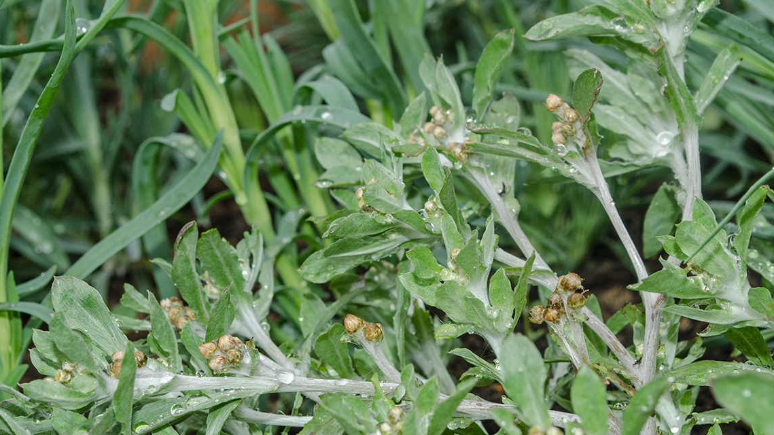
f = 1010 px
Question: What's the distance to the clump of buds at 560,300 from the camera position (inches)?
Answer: About 7.2 inches.

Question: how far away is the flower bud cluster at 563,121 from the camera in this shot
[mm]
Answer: About 194 millimetres.

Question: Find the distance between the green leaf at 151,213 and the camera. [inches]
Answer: About 10.0 inches.

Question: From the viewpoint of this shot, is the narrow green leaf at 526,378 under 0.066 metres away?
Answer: No.

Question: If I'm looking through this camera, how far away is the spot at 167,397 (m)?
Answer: About 0.188 metres.

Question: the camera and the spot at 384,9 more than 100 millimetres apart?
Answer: Yes.

